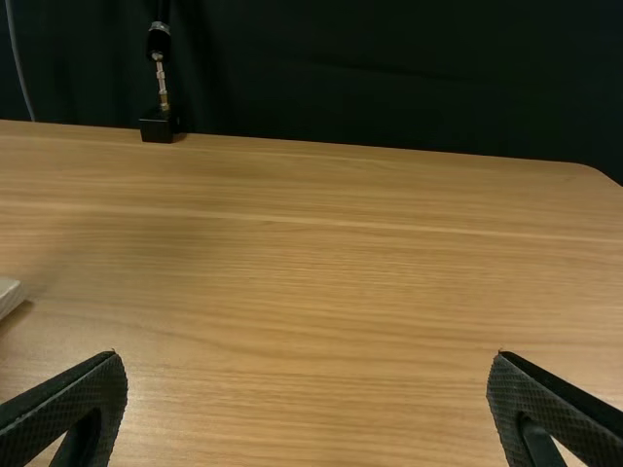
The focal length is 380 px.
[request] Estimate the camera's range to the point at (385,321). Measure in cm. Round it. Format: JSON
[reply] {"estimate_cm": 31}
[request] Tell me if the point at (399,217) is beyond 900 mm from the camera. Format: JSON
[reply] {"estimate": false}
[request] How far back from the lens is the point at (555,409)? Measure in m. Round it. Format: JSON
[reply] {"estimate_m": 0.07}
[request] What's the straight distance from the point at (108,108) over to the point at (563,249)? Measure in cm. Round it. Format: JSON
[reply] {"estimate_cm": 74}
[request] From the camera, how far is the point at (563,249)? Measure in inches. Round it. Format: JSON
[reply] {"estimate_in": 16}
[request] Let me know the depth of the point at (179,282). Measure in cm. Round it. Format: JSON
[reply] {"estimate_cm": 33}
